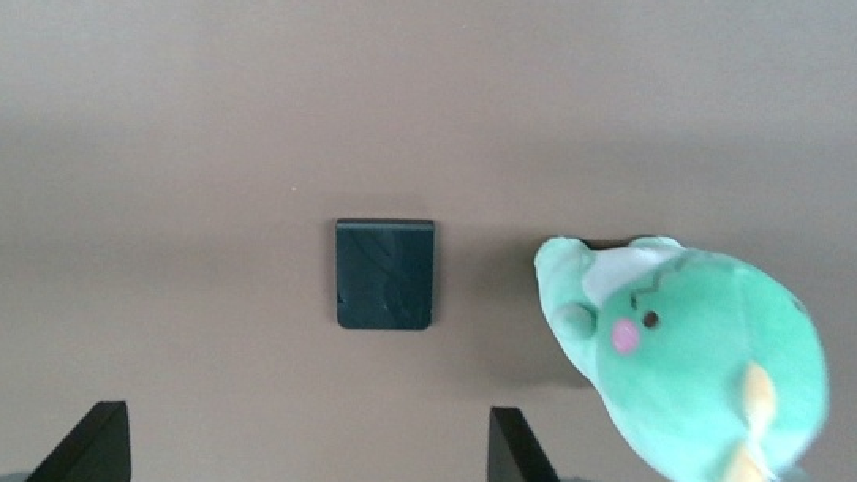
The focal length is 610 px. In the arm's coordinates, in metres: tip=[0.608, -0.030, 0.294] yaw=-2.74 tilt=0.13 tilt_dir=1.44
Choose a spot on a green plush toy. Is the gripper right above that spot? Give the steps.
Green plush toy: pixel (699, 370)
Going straight down, the gripper lands at: (362, 189)
Gap right in the picture: about 0.164 m
Gap up in the picture: about -0.049 m
Picture right, in the arm's axes = (cos(yaw), sin(yaw)) = (cos(-2.74), sin(-2.74)) = (-0.920, -0.391)
Picture up, in the arm's axes = (-sin(yaw), cos(yaw)) = (0.391, -0.920)
Move = gap right * picture right + gap up * picture up = 0.164 * (-0.920, -0.391) + (-0.049) * (0.391, -0.920) = (-0.170, -0.019) m
New position = tip + move = (0.608, -0.030) + (-0.170, -0.019) = (0.438, -0.049) m
Length of the move = sqrt((-0.170)^2 + (-0.019)^2) = 0.171 m
Lined up (within 0.02 m)? 0.171 >= 0.02, so no
